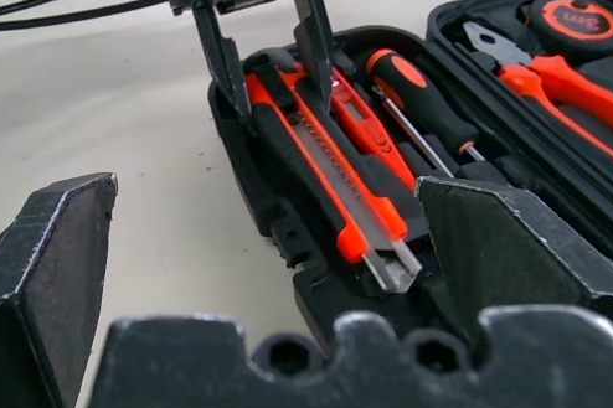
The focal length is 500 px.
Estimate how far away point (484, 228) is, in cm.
7.9
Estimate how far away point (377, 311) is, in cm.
19.9
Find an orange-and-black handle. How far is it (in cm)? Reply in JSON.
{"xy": [576, 27], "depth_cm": 30.2}
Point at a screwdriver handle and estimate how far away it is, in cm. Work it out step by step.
Pixel: (410, 89)
Edges: (407, 114), (435, 87)
Apparent size = √((435 - 407)² + (114 - 87)²) = 39 px
Physical size ≈ 2.1 cm
Depth = focal length × physical size / apparent size = 500 × 2.1 / 39 = 26.9 cm
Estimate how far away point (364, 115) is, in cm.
26.7
